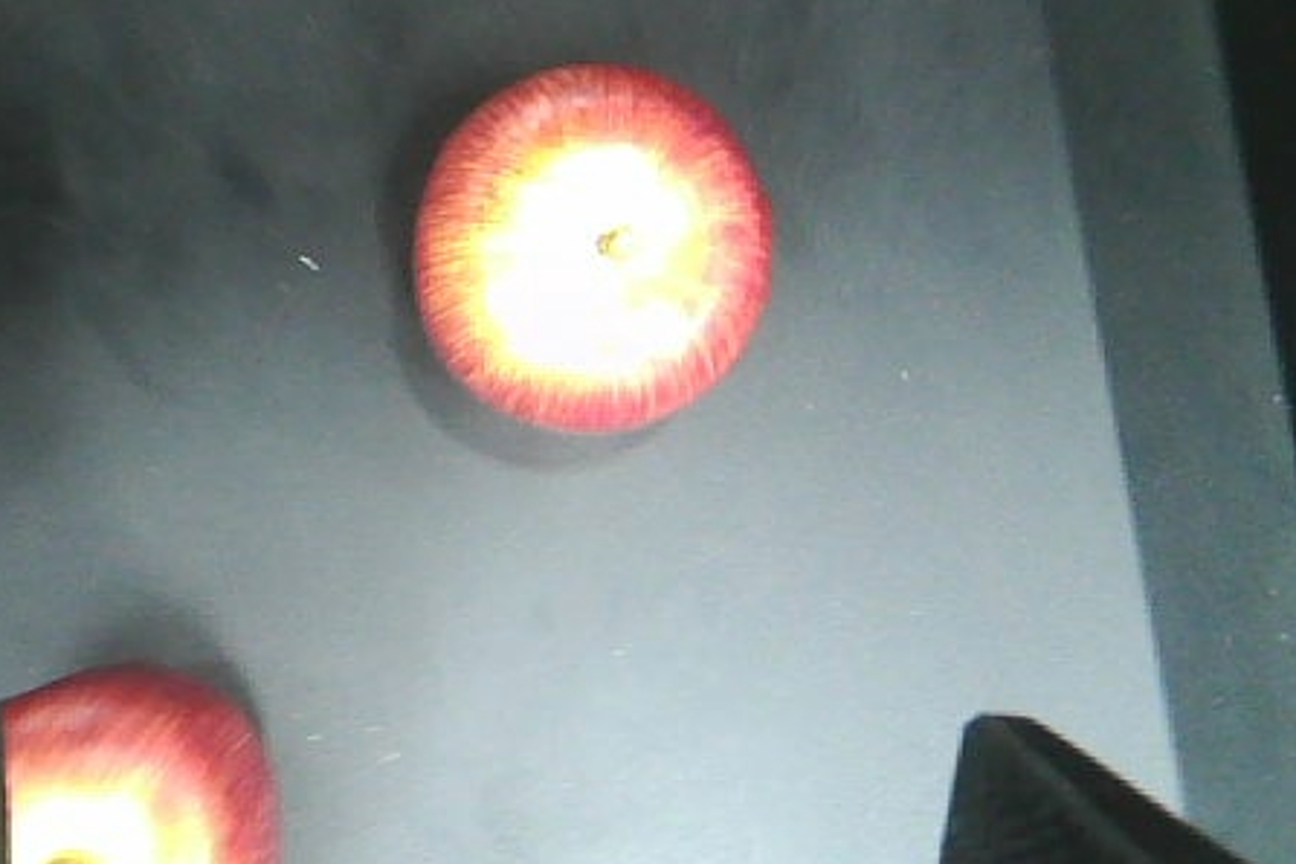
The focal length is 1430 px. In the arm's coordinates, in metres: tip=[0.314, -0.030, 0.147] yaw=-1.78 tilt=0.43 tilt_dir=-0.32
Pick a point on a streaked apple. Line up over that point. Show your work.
Streaked apple: at (592, 224)
Where the gripper would land: (431, 635)
Offset right in the picture ≈ 0.030 m
Offset up in the picture ≈ 0.088 m
Picture right, in the arm's axes = (cos(yaw), sin(yaw)) = (cos(-1.78), sin(-1.78)) = (-0.208, -0.978)
Picture up, in the arm's axes = (-sin(yaw), cos(yaw)) = (0.978, -0.208)
Move = offset right * picture right + offset up * picture up = 0.030 * (-0.208, -0.978) + 0.088 * (0.978, -0.208) = (0.080, -0.048) m
Target = tip + move = (0.314, -0.030) + (0.080, -0.048) = (0.394, -0.078) m
Distance to move = sqrt(0.080^2 + (-0.048)^2) = 0.093 m
Lined up already (within 0.02 m)? 0.093 >= 0.02, so no
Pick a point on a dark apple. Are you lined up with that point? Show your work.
Dark apple: at (134, 763)
Where the gripper would land: (431, 635)
Offset right in the picture ≈ -0.059 m
Offset up in the picture ≈ -0.022 m
Picture right, in the arm's axes = (cos(yaw), sin(yaw)) = (cos(-1.78), sin(-1.78)) = (-0.208, -0.978)
Picture up, in the arm's axes = (-sin(yaw), cos(yaw)) = (0.978, -0.208)
Move = offset right * picture right + offset up * picture up = -0.059 * (-0.208, -0.978) + (-0.022) * (0.978, -0.208) = (-0.009, 0.062) m
Target = tip + move = (0.314, -0.030) + (-0.009, 0.062) = (0.305, 0.032) m
Distance to move = sqrt((-0.009)^2 + 0.062^2) = 0.063 m
Lined up (within 0.02 m)? 0.063 >= 0.02, so no
